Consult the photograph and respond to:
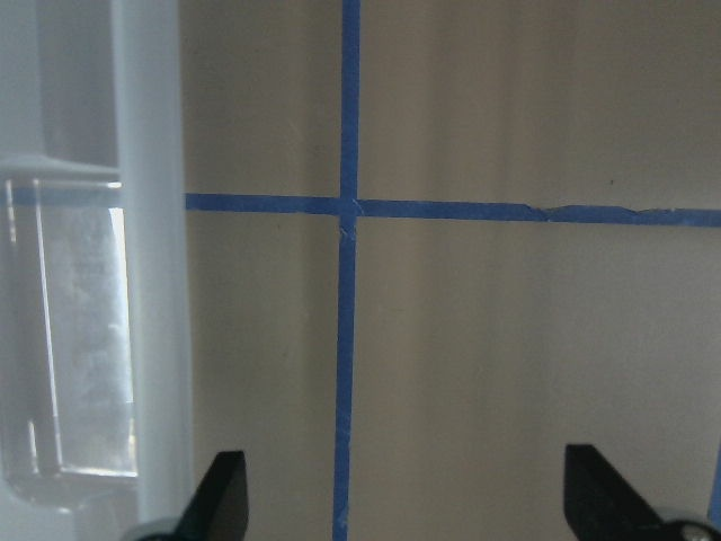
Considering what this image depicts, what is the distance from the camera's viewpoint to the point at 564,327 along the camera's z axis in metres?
0.314

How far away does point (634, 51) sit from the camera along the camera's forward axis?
28.5cm

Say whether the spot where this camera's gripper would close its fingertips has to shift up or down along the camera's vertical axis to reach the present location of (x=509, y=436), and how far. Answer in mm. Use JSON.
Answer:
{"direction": "down", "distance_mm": 46}

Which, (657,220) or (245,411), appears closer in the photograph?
(657,220)

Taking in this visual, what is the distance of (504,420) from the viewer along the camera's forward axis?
1.071ft

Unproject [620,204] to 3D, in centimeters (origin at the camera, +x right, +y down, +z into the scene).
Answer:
(14.7, -3.8, 30.0)

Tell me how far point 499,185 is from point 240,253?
0.157m

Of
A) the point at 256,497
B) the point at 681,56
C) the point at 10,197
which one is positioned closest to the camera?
the point at 681,56

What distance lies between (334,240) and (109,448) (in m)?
0.200

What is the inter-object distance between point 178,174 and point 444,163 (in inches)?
6.07

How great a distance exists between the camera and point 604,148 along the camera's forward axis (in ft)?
0.966

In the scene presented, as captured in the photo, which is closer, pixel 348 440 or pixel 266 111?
pixel 266 111

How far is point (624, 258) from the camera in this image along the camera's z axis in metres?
0.305

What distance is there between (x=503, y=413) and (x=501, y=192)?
13.6 cm

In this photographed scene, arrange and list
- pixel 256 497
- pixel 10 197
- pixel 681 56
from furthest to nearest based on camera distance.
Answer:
1. pixel 256 497
2. pixel 10 197
3. pixel 681 56

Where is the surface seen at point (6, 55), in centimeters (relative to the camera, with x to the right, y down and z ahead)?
(-20.4, -12.3, 29.7)

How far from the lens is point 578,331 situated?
314 mm

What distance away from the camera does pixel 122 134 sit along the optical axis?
0.303 meters

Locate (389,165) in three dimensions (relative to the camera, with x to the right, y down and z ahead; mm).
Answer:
(15, -60, 300)

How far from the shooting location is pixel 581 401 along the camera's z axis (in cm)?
32.2

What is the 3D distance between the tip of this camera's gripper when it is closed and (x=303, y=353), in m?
0.170

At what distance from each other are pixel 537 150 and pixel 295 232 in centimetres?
14.6

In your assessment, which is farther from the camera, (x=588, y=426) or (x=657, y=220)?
(x=588, y=426)

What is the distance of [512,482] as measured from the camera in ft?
1.096

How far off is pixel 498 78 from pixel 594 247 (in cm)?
11.1

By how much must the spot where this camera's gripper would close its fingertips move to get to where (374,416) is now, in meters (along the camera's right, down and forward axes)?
(-0.004, 0.034, 0.169)

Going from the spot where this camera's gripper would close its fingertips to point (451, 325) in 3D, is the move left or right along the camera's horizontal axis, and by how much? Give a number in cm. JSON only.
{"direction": "right", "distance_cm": 4.2}
